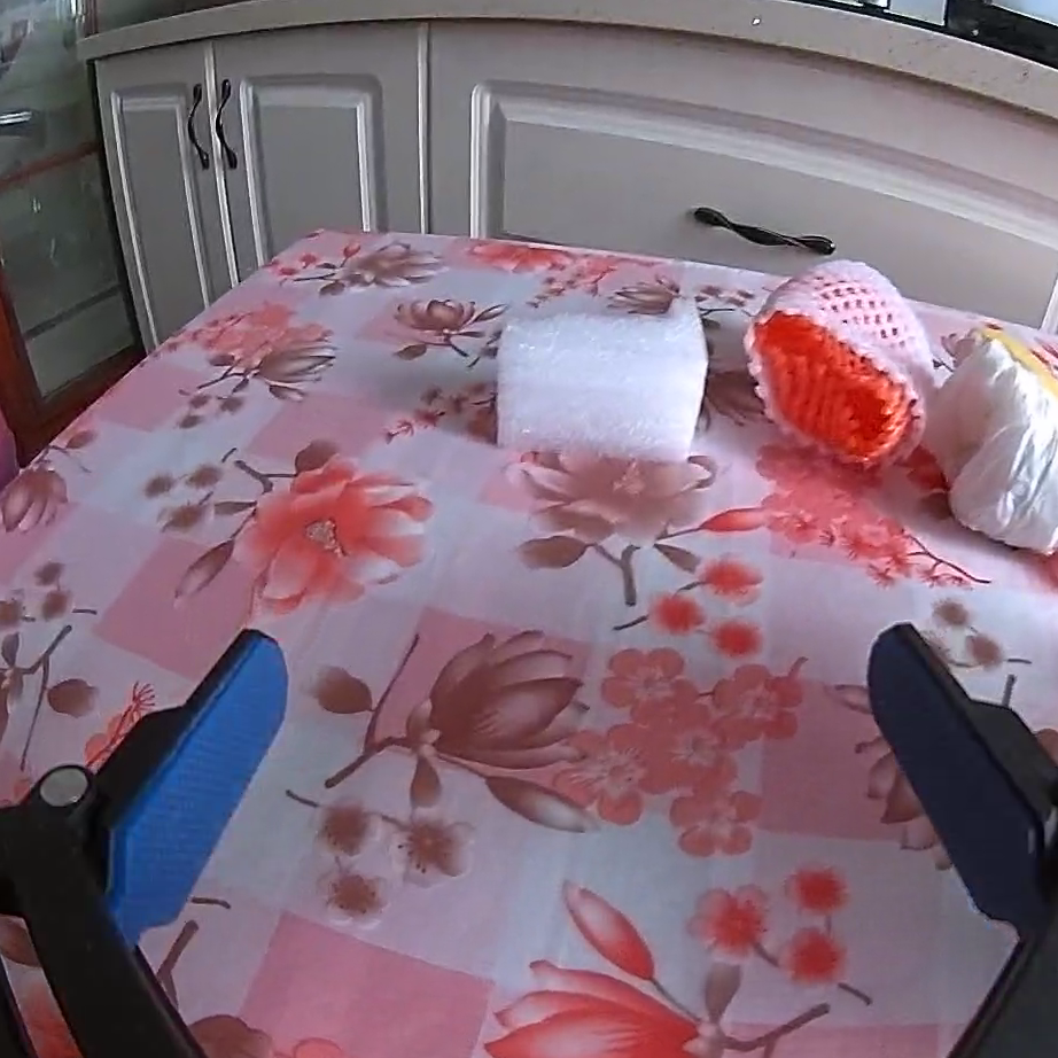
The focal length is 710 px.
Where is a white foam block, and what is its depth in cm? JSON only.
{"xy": [609, 384], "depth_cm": 28.0}
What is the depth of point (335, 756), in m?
0.179
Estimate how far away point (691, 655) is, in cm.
21.7
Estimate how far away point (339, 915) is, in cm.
14.1
